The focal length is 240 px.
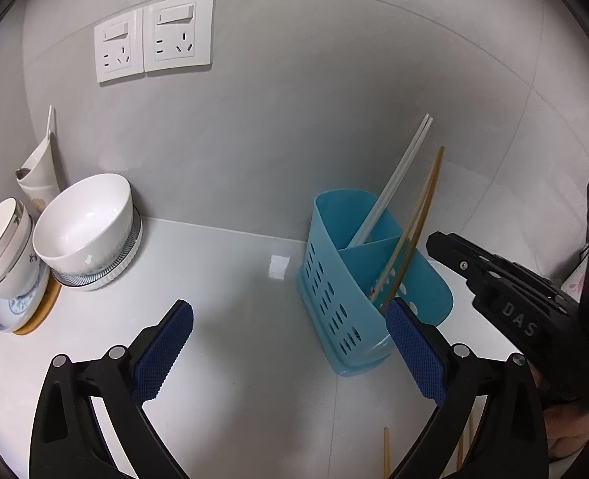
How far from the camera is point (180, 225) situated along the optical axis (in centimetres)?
35.5

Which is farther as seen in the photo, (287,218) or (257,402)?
(287,218)

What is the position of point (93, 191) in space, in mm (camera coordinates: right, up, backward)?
(-328, 78, -284)

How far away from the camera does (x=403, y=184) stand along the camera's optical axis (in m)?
0.277

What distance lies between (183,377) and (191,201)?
0.780 ft

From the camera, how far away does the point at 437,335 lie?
76 mm

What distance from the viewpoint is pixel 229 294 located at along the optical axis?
0.946 feet

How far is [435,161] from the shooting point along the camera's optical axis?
0.197m

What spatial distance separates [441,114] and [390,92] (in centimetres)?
6.7

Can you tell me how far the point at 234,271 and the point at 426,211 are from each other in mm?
243

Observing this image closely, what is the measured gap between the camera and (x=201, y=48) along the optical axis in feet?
0.564

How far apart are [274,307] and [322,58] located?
0.925 feet

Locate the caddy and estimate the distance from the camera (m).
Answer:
(329, 277), 0.215 m

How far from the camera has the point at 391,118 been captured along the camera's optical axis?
0.722 feet

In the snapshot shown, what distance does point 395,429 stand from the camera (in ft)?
0.621

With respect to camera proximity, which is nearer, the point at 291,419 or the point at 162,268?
the point at 291,419

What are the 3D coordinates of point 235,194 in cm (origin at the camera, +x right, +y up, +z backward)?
(-7.8, 6.1, -31.1)

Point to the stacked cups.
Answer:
[1, 250]

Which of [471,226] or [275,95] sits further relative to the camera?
[471,226]
